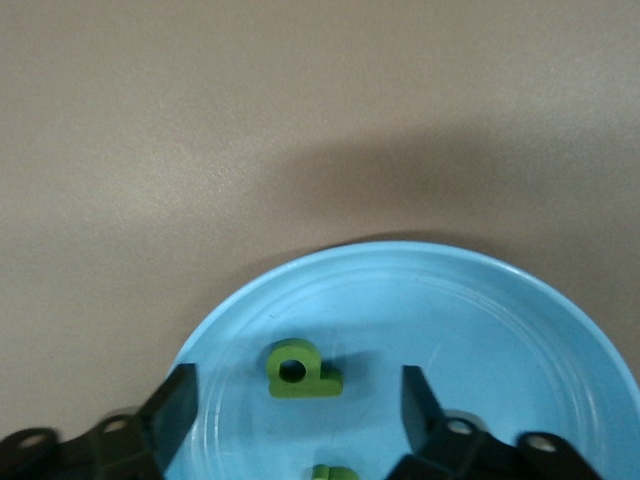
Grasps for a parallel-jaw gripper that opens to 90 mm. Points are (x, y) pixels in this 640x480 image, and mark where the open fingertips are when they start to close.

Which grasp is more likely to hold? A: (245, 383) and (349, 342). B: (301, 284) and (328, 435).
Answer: A

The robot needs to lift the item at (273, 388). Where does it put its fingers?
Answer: [[299, 314], [311, 410]]

